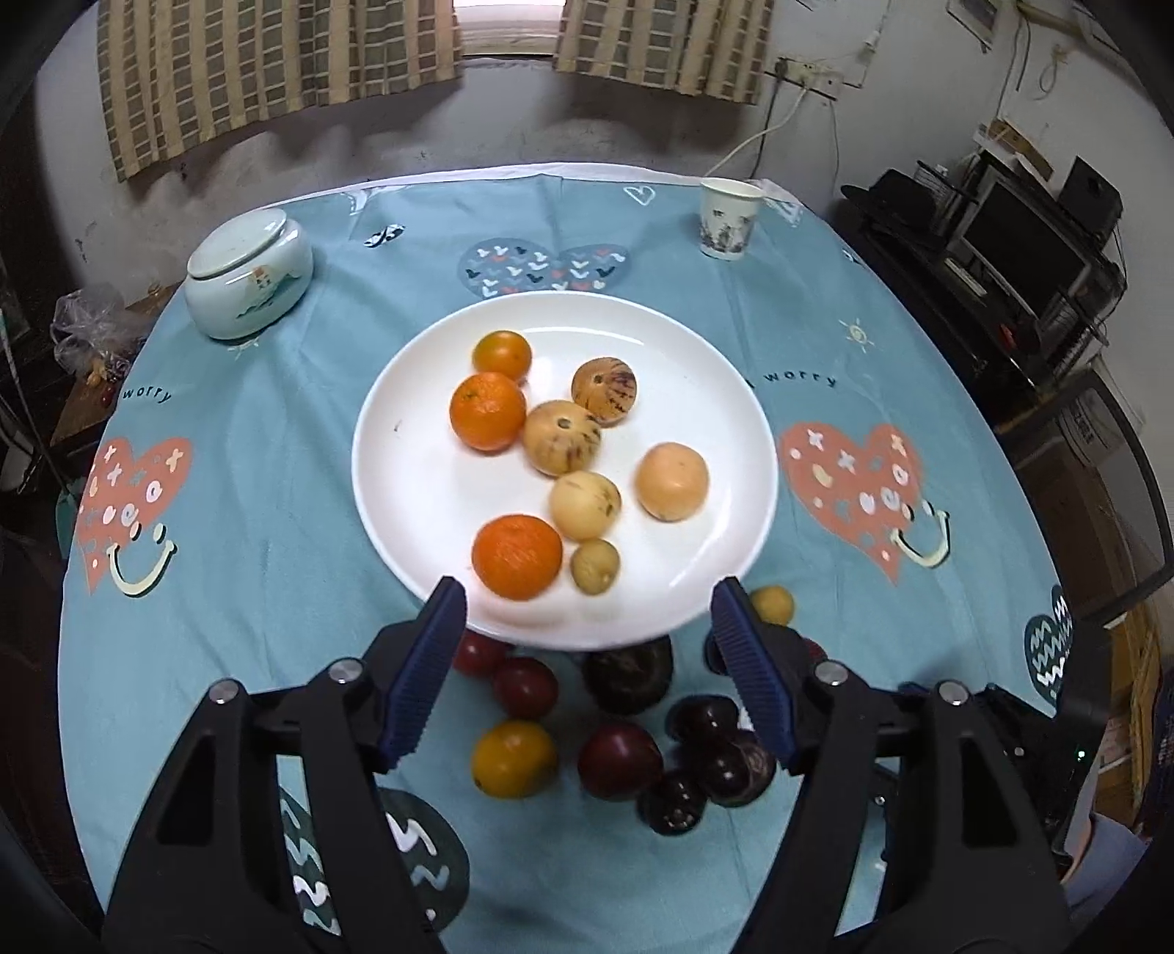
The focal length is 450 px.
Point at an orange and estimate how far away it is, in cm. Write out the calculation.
Position in the image: (519, 548)
Edges: (472, 557), (562, 557)
Span in pixels = 562 − 472 = 90 px
True span ≈ 4.3 cm
Depth = focal length × true span / span in pixels = 450 × 4.3 / 90 = 21.5 cm
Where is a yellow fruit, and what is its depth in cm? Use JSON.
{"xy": [515, 756], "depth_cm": 16.2}
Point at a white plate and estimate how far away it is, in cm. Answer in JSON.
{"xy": [425, 492], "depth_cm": 25.4}
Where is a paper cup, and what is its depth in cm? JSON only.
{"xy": [731, 203], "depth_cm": 38.7}
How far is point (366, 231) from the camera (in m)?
0.410
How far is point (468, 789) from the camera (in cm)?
17.4
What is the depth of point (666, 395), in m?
0.314
